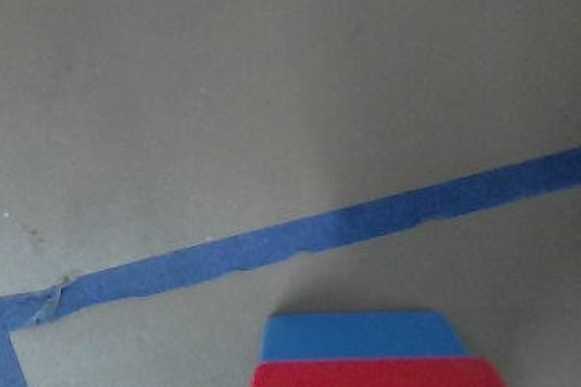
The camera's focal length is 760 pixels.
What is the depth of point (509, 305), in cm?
21.2
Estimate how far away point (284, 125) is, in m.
0.197
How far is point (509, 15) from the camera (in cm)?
19.3
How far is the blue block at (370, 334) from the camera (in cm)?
19.4
